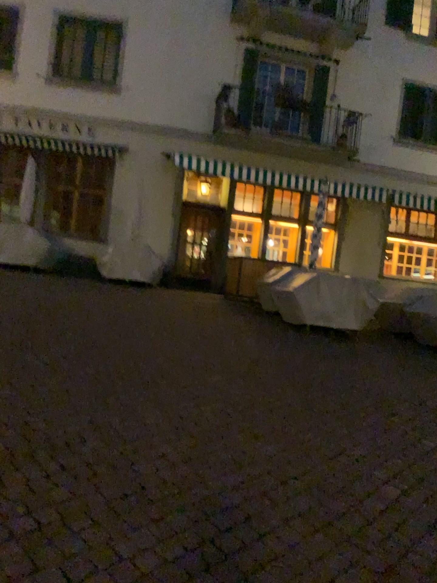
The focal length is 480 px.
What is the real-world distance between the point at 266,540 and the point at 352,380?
3.04m

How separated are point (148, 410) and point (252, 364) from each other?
1.80m

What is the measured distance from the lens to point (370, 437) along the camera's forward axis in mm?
3316

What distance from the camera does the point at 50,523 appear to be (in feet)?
6.33

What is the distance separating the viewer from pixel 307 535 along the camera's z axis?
2.08 metres

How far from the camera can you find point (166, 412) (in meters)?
3.24

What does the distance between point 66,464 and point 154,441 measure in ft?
1.79

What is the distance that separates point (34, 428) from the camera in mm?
2752

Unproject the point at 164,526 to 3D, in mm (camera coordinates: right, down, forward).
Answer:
(-224, 1001, 2014)

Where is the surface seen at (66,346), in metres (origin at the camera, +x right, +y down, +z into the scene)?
(-1.28, 0.51, 4.08)

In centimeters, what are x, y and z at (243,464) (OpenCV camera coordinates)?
(14, 99, 268)

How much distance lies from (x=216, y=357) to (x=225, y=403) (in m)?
1.15

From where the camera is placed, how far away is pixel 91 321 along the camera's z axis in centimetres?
496

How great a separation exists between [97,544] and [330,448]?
5.51ft

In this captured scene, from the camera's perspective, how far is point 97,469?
7.91ft

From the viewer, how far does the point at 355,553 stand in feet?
6.55

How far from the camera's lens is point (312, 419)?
11.7ft
